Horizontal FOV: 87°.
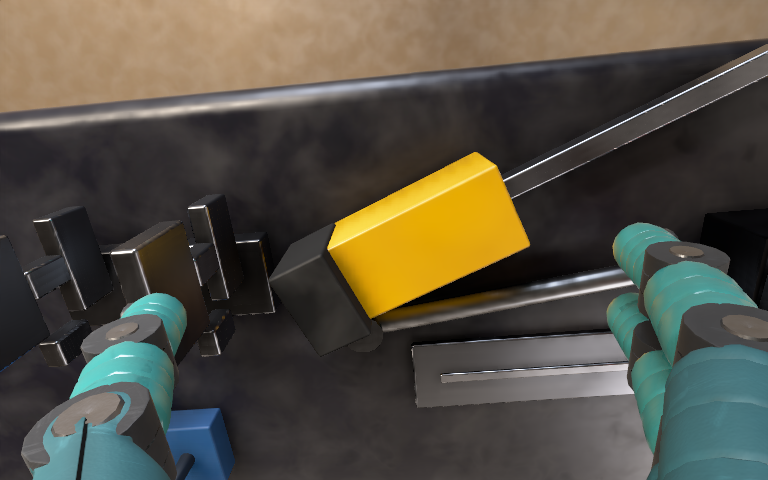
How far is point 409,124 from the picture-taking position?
0.254m

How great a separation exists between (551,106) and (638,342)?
186 mm

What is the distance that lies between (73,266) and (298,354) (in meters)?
0.157

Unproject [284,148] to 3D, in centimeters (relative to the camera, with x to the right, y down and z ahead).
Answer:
(-6.4, -5.9, 26.0)

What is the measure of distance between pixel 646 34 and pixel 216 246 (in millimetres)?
1121

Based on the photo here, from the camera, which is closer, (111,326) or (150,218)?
(111,326)

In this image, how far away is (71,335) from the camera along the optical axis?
237 millimetres

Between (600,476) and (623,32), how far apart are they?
0.986 m

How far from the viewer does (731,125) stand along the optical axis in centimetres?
25.2

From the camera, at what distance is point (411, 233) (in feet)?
0.735

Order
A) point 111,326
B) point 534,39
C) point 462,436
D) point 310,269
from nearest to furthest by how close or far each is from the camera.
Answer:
point 111,326
point 310,269
point 462,436
point 534,39

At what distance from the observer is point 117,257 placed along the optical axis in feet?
0.535

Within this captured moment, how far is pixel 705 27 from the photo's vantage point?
0.943 m

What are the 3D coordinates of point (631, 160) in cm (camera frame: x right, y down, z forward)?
(15.9, -5.1, 26.0)

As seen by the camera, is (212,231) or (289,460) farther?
(289,460)

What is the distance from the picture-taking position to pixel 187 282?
199 mm

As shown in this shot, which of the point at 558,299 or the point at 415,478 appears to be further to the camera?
the point at 415,478

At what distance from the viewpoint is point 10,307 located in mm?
201

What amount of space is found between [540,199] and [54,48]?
1.218 meters

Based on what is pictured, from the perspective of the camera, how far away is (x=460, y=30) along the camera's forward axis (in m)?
0.951

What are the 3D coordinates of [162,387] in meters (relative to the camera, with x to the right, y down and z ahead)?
(-0.050, 0.033, 0.091)

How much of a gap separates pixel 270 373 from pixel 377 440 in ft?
0.356

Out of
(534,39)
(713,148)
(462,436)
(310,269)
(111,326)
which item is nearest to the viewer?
(111,326)
